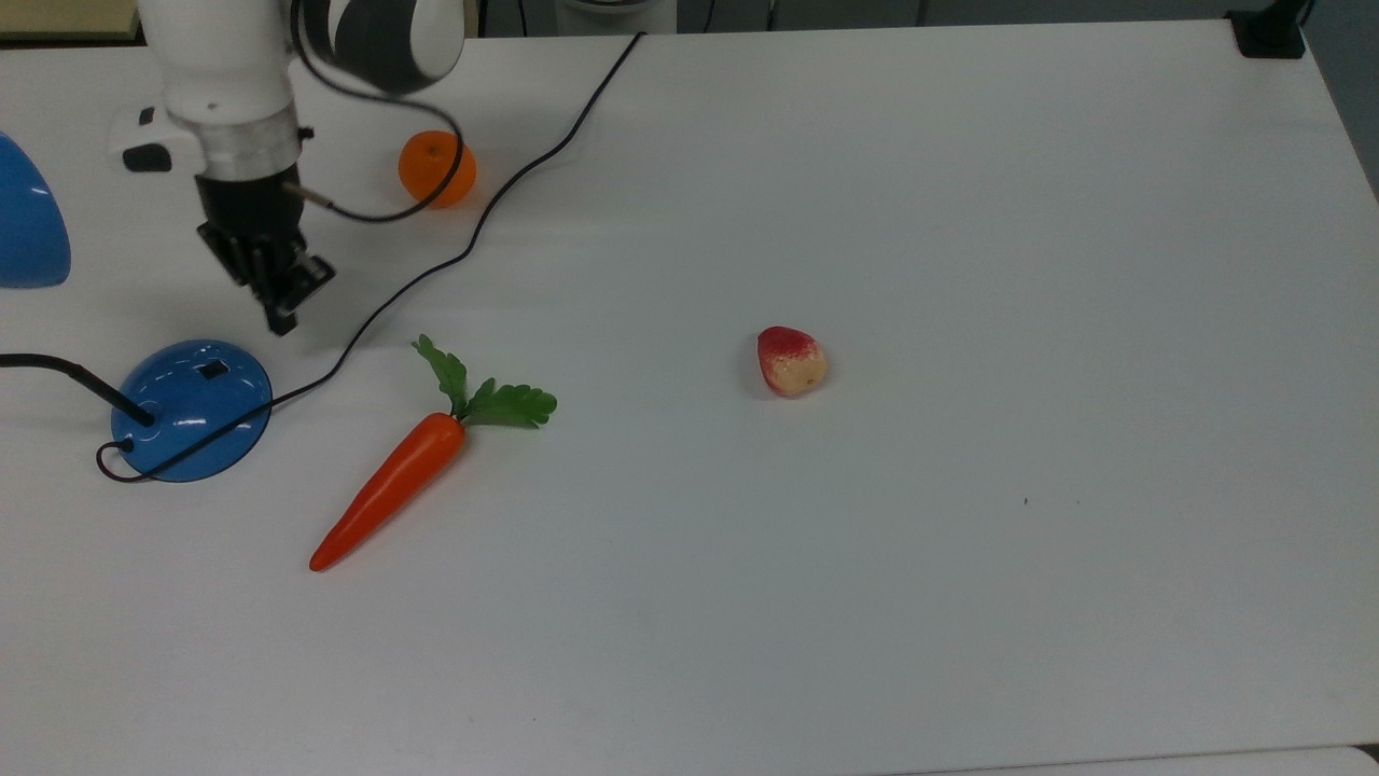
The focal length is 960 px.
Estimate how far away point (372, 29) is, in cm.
65.6
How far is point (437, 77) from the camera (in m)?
0.71
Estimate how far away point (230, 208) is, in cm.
72.4
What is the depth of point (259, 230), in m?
0.74
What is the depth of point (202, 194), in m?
0.73
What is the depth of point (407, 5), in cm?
65.7
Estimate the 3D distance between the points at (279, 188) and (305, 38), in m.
0.12
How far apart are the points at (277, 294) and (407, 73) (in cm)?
24.4
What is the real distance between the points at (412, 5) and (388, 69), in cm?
4.7
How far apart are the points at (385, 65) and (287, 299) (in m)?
0.23
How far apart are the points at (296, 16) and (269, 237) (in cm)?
17.6
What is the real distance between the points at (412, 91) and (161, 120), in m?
0.17
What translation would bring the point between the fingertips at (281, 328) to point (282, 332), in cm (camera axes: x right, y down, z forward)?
0.5, 0.4, -1.0
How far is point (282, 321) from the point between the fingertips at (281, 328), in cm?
2.2
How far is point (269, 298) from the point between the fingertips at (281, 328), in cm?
5.1
